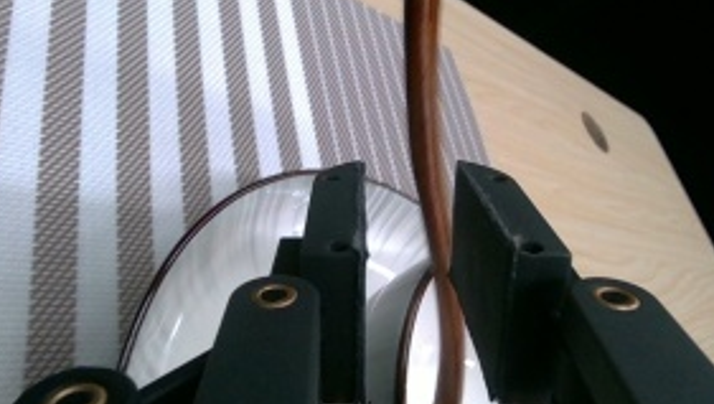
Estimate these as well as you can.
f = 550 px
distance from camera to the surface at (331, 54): 11.5 inches
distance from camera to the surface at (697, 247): 24.7 inches
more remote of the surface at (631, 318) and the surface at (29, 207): the surface at (29, 207)
